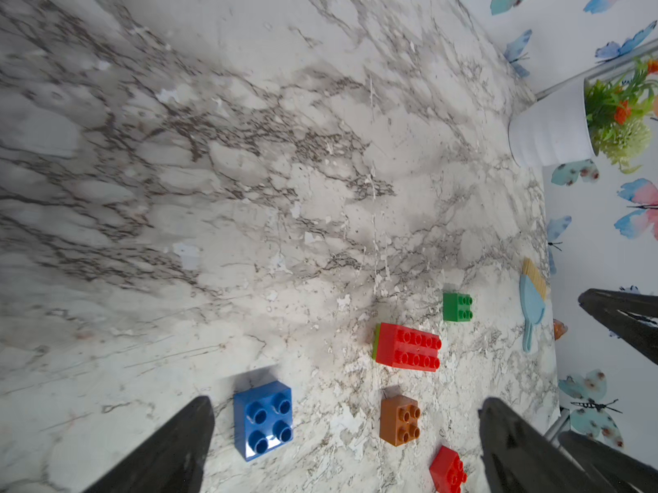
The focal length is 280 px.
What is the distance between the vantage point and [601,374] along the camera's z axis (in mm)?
587

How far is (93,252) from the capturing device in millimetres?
146

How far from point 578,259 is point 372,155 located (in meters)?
0.670

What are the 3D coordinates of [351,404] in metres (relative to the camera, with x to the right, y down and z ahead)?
(0.020, 0.127, 0.234)

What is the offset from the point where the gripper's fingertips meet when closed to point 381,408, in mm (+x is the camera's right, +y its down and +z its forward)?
(44, 90, 160)

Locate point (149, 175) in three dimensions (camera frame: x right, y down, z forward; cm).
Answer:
(-10.1, -3.7, 16.3)

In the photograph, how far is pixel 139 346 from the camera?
153 millimetres

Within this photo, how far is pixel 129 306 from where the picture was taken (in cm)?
15.2

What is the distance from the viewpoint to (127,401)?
5.82 inches

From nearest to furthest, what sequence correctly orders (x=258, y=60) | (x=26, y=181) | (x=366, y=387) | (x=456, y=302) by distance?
(x=26, y=181), (x=258, y=60), (x=366, y=387), (x=456, y=302)

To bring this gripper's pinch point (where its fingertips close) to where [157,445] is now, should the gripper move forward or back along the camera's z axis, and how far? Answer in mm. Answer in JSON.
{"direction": "back", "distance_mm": 21}

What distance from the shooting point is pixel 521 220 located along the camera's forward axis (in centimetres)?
52.5

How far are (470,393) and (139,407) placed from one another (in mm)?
367

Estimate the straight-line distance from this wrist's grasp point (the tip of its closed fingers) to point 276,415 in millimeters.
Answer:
100

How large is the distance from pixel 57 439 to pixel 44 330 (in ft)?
0.154

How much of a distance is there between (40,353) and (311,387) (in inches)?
6.02

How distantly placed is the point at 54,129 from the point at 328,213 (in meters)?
0.165

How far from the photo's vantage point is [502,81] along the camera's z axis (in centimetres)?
52.5

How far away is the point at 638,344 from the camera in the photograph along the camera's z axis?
17.3cm

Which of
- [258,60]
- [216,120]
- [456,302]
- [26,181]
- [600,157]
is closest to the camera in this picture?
[26,181]

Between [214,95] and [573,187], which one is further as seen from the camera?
[573,187]

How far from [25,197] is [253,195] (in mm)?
107

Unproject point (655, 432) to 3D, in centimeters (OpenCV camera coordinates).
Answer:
(66.9, 35.7, 51.9)

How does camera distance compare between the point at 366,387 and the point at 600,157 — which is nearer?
the point at 366,387

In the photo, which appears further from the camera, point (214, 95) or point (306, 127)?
point (306, 127)

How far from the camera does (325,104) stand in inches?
9.65

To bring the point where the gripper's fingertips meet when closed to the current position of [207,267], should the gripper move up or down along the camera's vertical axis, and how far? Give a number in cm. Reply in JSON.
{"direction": "up", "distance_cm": 4.0}
